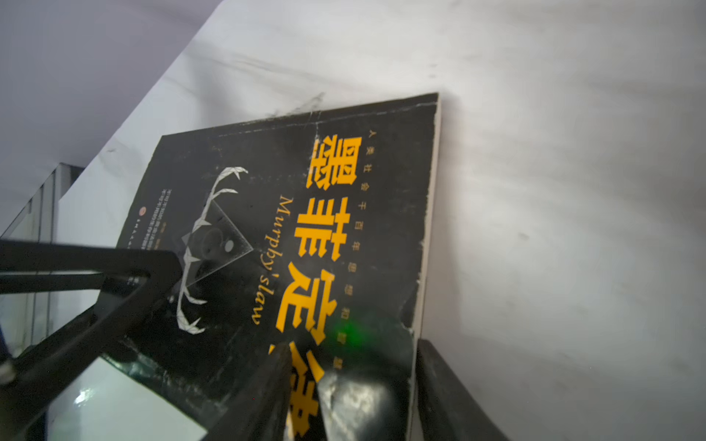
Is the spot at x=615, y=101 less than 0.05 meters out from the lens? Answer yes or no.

No

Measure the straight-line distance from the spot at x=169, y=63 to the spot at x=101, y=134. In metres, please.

0.119 meters

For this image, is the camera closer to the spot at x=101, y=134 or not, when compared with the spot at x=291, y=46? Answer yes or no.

No

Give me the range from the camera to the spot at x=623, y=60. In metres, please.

0.092 meters

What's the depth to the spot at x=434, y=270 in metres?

0.102 meters

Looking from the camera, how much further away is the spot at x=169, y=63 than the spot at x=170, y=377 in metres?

0.156 meters

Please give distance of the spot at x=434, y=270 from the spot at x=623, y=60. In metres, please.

0.102 meters

